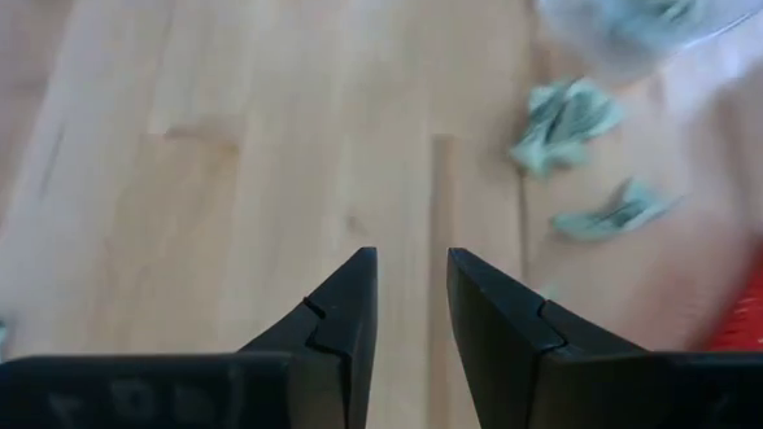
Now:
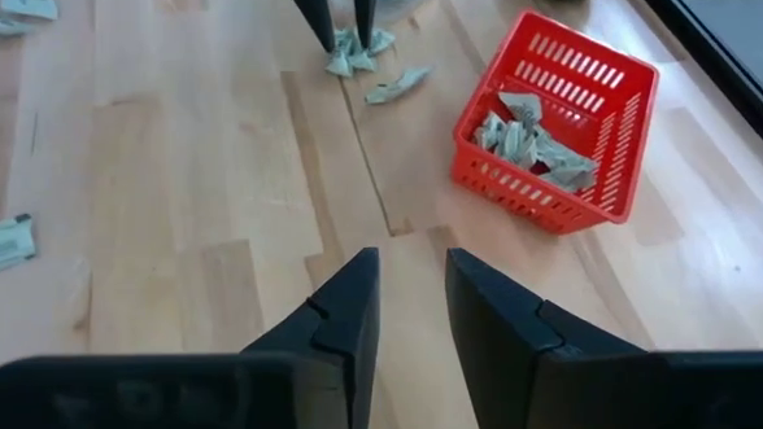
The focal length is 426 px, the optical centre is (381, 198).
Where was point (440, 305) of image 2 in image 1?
out of view
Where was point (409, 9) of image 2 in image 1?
[656, 66]
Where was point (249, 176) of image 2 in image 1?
hidden
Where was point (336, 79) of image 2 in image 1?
[517, 172]
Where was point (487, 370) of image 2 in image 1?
on the gripper
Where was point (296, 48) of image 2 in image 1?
[467, 96]
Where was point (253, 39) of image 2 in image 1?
[405, 64]
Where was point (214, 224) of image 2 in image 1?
hidden
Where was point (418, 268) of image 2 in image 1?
out of view
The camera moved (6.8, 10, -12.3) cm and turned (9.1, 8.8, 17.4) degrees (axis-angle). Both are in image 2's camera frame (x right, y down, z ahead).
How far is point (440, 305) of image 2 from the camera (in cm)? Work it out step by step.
Same point in image 1: out of view, so can't triangulate
Estimated depth ≈ 26.0 cm
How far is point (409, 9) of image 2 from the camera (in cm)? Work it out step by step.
Same point in image 1: (656, 66)
Lens distortion: small
Corrected for the turn = (656, 66) rotated by (-9.1, -8.8, -17.4) degrees = (527, 86)
Parallax in x = 527 − 409 = 118 px
Pixels from centre = 527 − 381 = 146 px
Depth = (focal length × move right − pixels from centre × move ahead) / parallax = (426 × 6.8 − 146 × (-12.3)) / 118 = (2896.8 − (-1795.8)) / 118 = 4692.6 / 118 = 39.8 cm
